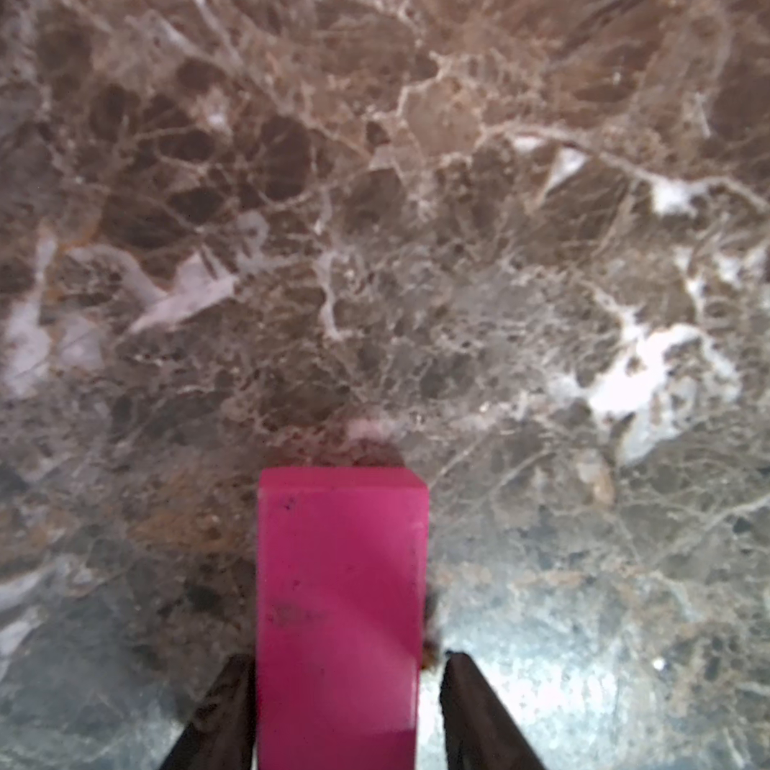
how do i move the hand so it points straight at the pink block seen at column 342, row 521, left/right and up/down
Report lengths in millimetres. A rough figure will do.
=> 1 left and 36 up
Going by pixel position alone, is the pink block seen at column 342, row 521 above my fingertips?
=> yes
